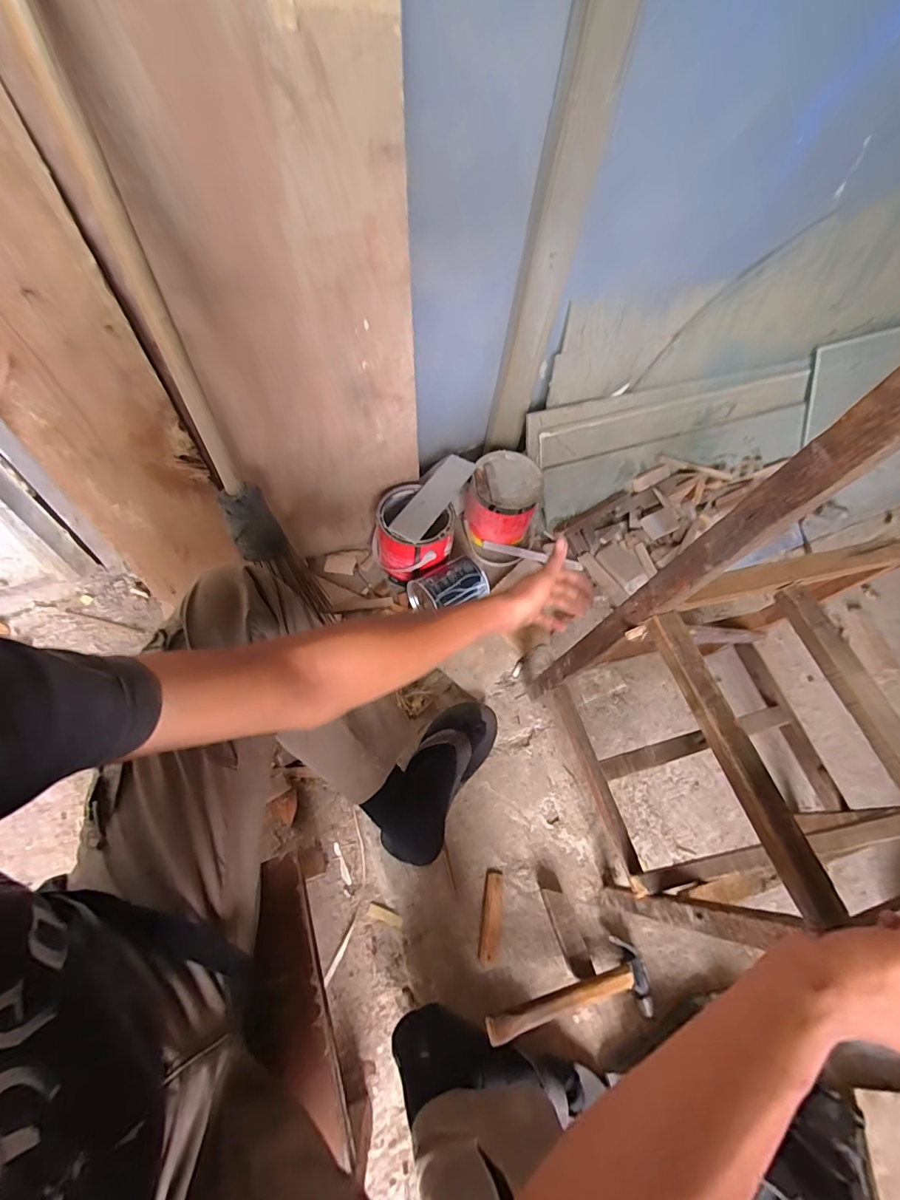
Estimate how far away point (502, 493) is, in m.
0.91
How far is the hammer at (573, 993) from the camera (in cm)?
60.7
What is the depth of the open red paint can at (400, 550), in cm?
90.9
